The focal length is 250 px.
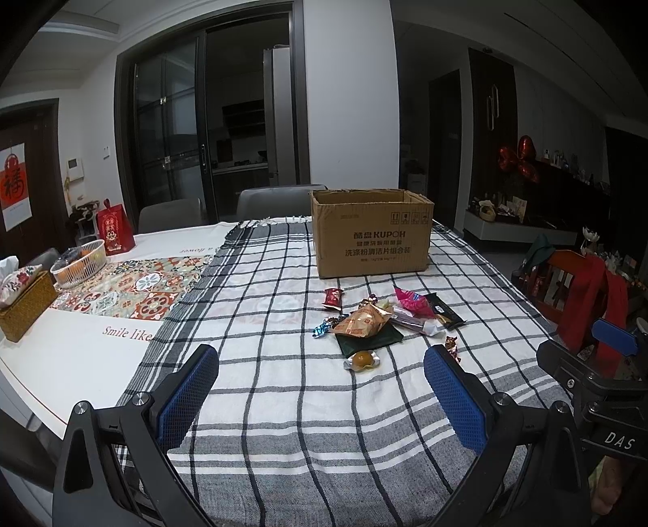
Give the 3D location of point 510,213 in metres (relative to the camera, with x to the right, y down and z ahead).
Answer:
(2.017, -0.664, 2.035)

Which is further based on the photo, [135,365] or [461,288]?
[461,288]

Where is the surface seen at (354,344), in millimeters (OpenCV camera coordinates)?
(46, 94, 330)

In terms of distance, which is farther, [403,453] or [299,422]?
[299,422]

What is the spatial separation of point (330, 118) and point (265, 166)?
83.78 inches

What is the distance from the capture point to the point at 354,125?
1383 millimetres

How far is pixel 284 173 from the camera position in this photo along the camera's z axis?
171.3 cm

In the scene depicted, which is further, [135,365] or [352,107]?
[352,107]

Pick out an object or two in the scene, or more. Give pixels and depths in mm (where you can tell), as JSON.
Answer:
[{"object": "dark green pouch", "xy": [371, 341]}, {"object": "pink packet", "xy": [411, 302], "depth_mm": 383}, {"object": "orange packet", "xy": [365, 320], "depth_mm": 319}, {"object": "black bar", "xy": [446, 310], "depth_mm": 382}, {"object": "red gift bag", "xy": [116, 229], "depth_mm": 699}, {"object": "open cardboard box", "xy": [371, 235], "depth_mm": 462}]

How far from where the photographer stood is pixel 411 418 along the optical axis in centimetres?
23.2

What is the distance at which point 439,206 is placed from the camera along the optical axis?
3151 mm

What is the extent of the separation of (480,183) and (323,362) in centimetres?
280.8

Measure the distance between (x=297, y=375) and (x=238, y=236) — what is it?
57.8 centimetres

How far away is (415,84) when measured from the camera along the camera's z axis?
8.828 feet

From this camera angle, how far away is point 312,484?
0.174 metres

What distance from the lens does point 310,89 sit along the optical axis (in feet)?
4.128

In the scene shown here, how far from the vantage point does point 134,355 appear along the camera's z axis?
31.2 centimetres

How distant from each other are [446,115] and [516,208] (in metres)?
1.489
